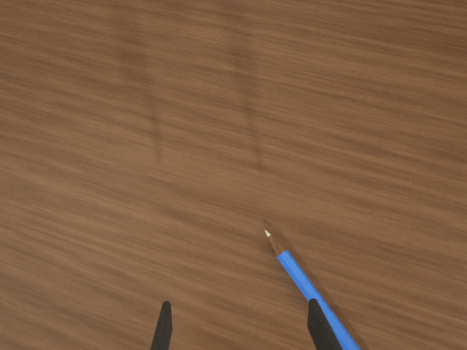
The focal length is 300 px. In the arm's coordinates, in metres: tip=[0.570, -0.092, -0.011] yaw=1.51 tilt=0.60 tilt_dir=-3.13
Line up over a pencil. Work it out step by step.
Pencil: at (333, 320)
Spot straight below the gripper: (238, 309)
Gap right in the image ≈ 0.058 m
Gap up in the image ≈ -0.007 m
Image right, in the arm's axes = (cos(yaw), sin(yaw)) = (cos(1.51), sin(1.51)) = (0.061, 0.998)
Image up, in the arm's axes = (-sin(yaw), cos(yaw)) = (-0.998, 0.061)
Move = gap right × image right + gap up × image up = 0.058 × (0.061, 0.998) + (-0.007) × (-0.998, 0.061) = (0.011, 0.057) m
Goal = tip + move = (0.570, -0.092) + (0.011, 0.057) = (0.581, -0.035) m
Length of the move = √(0.011² + 0.057²) = 0.058 m
Lined up to begin with (within 0.02 m)? 0.058 ≥ 0.02, so no
